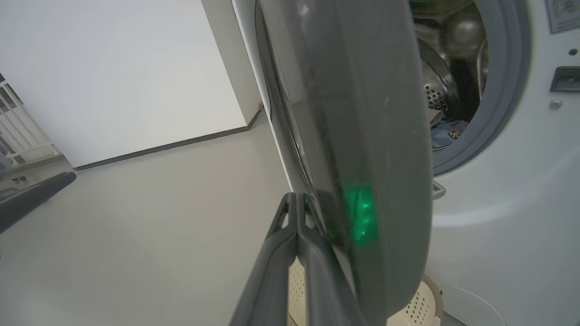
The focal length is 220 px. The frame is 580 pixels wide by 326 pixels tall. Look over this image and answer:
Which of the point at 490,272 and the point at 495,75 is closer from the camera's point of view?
the point at 495,75

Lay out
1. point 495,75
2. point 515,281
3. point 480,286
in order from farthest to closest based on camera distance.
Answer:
point 480,286, point 515,281, point 495,75

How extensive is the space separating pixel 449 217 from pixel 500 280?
101 mm

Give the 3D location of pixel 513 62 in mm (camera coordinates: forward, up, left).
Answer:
(191, 91, -203)

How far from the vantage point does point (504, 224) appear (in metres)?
0.248

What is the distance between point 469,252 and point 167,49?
1.553 m

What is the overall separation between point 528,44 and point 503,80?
0.034 meters

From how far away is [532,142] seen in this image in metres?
0.207

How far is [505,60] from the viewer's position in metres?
0.193

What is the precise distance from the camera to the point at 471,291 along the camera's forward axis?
12.75 inches

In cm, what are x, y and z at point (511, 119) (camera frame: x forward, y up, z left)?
(21.3, 4.3, -22.1)

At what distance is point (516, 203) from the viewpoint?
0.761ft

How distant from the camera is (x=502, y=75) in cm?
20.0

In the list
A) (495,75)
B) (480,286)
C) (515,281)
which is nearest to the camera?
(495,75)

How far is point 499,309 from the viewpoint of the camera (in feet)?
0.990

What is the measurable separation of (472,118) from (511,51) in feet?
0.234

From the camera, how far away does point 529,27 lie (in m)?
0.173

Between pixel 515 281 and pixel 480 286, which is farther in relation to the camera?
pixel 480 286

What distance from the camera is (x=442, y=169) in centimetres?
29.2

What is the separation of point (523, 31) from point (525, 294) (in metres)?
0.311

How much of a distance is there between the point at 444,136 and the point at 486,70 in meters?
0.086

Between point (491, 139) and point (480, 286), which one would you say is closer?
point (491, 139)

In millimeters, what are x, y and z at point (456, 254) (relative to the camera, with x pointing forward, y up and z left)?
(317, -136, -243)
